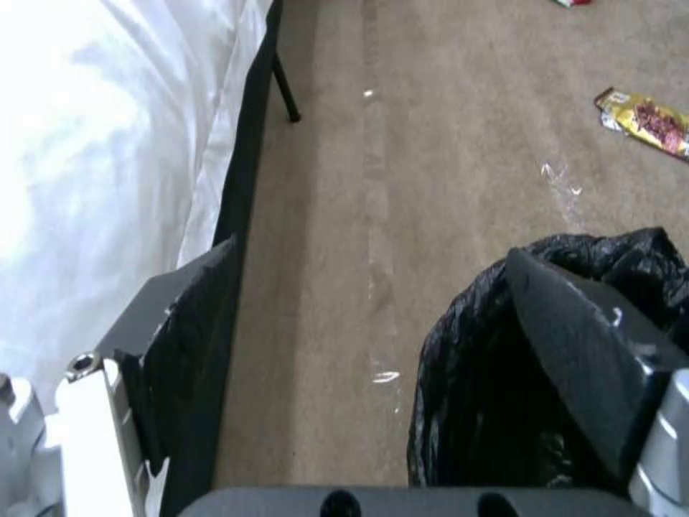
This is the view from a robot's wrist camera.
[request] Determine whether point (405, 256) is positioned at a distance of less than 120 centimeters from the camera.
(A) No
(B) Yes
[reply] (B)
[request] depth from camera for point (614, 96)
(A) 42.3 centimeters
(B) 69.6 centimeters
(C) 114.6 centimeters
[reply] (B)
[request] how far point (614, 96) from point (402, 182)
(A) 44.1 centimeters
(B) 24.0 centimeters
[reply] (A)
[request] How far away from the viewer does point (402, 182) sit?
(A) 125.5 centimeters
(B) 75.5 centimeters
[reply] (B)
[request] Work out how far point (517, 85) is from the camera's viewpoint.
(A) 37.6 centimeters
(B) 79.4 centimeters
(C) 167.7 centimeters
(D) 17.8 centimeters
[reply] (B)
[request] how far point (190, 61) from point (517, 85)
(A) 113.0 centimeters
(B) 72.2 centimeters
[reply] (B)
[request] In terms of distance from the camera, by what margin does point (439, 211) exceed point (190, 61)?
(A) 60.0 centimeters
(B) 106.0 centimeters
(C) 187.4 centimeters
(D) 33.9 centimeters
[reply] (D)
[request] Give the 3D distance separating point (405, 256) and point (439, 211).
(A) 38.1 centimeters
(B) 73.7 centimeters
(C) 19.7 centimeters
(D) 10.2 centimeters
[reply] (D)
